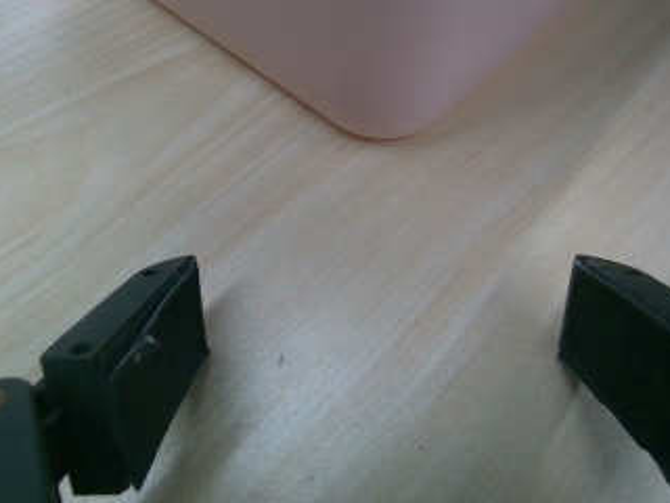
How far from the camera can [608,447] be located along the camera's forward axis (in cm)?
11.0

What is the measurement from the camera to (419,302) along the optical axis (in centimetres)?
13.0

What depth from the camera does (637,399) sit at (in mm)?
77

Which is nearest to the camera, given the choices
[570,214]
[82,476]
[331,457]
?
[82,476]

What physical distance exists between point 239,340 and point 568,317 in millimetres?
81

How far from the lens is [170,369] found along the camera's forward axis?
8.2 centimetres

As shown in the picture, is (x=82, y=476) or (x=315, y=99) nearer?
(x=82, y=476)

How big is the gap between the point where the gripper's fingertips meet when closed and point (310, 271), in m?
0.027

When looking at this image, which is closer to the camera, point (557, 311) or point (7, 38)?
point (557, 311)

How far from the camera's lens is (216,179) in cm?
14.8

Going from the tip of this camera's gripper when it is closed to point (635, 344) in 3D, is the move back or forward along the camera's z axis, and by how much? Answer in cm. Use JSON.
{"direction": "back", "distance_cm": 3.7}

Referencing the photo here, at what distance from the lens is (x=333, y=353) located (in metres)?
0.123

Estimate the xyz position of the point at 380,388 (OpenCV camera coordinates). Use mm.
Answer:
(12, 36, 118)

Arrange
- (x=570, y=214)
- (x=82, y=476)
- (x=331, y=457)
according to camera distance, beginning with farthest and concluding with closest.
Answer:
1. (x=570, y=214)
2. (x=331, y=457)
3. (x=82, y=476)

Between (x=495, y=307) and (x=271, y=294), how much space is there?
0.064 m

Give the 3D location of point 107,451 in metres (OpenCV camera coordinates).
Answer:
(-0.033, 0.029, 0.066)

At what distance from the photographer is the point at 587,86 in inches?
6.73

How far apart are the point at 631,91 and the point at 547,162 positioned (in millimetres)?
53

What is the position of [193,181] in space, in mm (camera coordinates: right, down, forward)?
(-46, -23, 148)

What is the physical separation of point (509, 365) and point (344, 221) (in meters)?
0.063

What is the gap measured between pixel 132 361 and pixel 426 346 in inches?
3.09

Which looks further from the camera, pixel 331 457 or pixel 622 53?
pixel 622 53

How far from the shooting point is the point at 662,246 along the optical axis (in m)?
0.139

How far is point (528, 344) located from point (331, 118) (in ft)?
0.310

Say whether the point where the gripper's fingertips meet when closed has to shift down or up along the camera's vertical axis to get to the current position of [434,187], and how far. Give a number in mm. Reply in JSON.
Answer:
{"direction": "up", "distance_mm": 28}

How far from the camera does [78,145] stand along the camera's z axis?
154mm

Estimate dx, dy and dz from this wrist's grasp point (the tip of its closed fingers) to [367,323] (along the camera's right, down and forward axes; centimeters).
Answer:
(-0.2, 1.3, 1.3)
